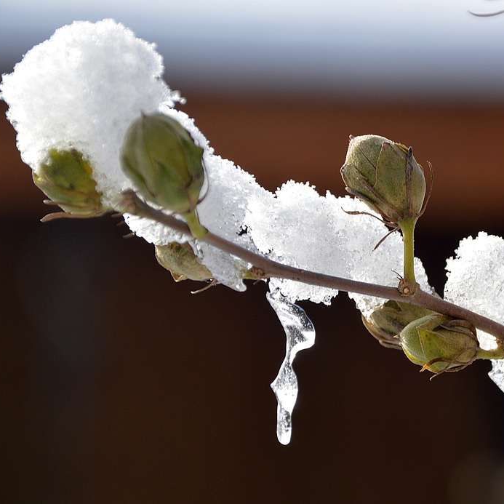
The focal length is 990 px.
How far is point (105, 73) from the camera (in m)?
0.185
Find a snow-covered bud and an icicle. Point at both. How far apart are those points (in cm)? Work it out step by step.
Snow-covered bud: pixel (165, 165), depth: about 18.3 cm
Icicle: pixel (286, 373), depth: about 22.5 cm
Difference in the image plane: about 4.8 cm
Depth difference = 22.5 - 18.3 = 4.2 cm
Straight-line distance = sqrt(difference in the image plane^2 + depth difference^2) = sqrt(4.8^2 + 4.2^2) = 6.4 cm
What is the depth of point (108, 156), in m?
0.192
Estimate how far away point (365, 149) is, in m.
0.220
